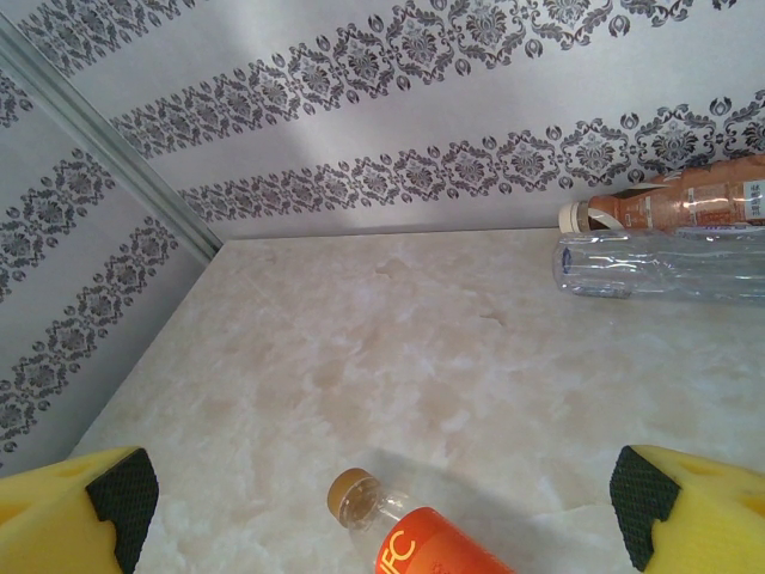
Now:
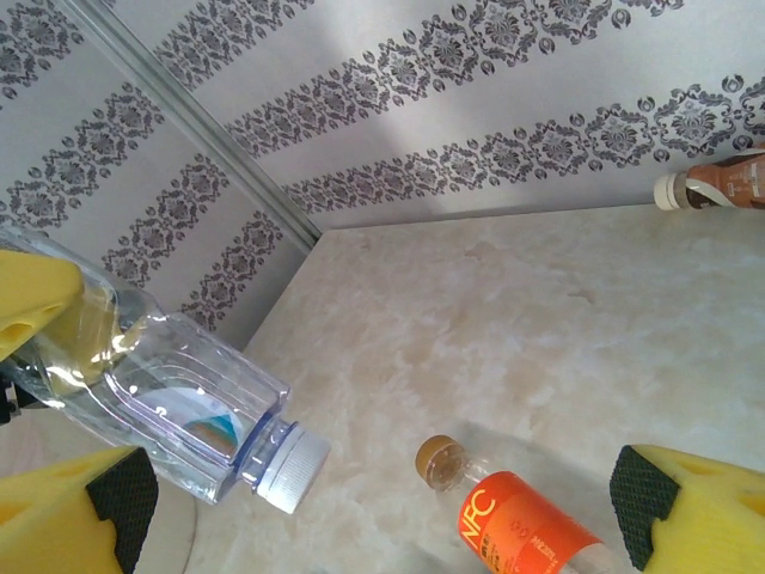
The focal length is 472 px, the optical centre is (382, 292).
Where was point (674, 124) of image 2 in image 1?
[578, 154]
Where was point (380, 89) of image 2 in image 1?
[290, 95]
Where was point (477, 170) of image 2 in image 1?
[389, 186]
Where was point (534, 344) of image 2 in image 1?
[448, 367]
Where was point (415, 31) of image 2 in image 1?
[329, 38]
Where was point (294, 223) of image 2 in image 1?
[192, 231]
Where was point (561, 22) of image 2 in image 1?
[477, 45]
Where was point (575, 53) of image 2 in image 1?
[490, 77]
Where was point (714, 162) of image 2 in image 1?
[612, 193]
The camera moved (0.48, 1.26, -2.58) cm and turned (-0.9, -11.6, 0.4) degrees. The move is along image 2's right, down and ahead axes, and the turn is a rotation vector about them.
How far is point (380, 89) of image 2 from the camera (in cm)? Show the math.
Match in image 1: (290, 95)
Lens distortion: small
With the camera's turn undone = (290, 95) rotated by (0.9, 11.6, -0.4) degrees = (385, 90)
Disparity in x = 385 − 380 = 5 px, too small to triangulate
Depth ≈ 52.4 cm
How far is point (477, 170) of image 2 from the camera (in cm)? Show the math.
Match in image 1: (389, 186)
Lens distortion: small
With the camera's turn undone = (389, 186) rotated by (0.9, 11.6, -0.4) degrees = (486, 175)
Disparity in x = 486 − 477 = 9 px, too small to triangulate
Depth ≈ 55.4 cm
